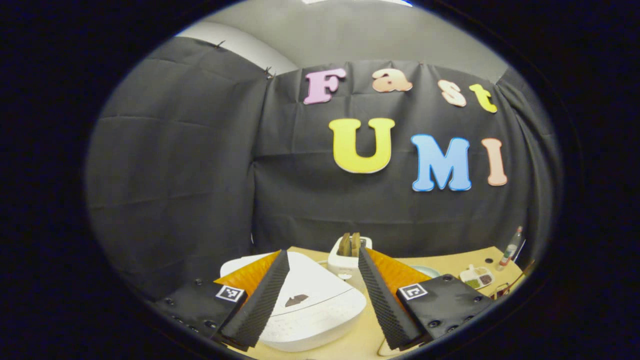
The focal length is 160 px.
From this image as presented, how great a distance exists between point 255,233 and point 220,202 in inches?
13.62

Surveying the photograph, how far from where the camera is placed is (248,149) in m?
0.99

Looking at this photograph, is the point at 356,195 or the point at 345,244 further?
the point at 356,195

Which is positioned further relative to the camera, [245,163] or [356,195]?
[245,163]

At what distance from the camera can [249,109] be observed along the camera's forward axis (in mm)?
949

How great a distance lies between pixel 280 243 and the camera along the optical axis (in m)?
0.91

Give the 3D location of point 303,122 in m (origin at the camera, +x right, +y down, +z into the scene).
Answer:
(-0.104, -0.405, 0.901)

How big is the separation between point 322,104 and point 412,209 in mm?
840

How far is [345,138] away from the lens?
80.6cm

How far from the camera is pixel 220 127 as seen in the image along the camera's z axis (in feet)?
2.49

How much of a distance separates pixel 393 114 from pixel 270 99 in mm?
877

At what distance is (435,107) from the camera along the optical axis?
0.64 metres

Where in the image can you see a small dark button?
(296, 300)

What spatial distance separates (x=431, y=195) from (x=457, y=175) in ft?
0.64

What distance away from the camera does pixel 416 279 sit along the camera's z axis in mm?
72

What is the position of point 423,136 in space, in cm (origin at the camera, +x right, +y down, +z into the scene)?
(53.2, -26.1, 67.1)

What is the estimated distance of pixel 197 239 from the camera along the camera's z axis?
60.3cm

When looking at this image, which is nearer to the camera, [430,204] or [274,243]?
[430,204]
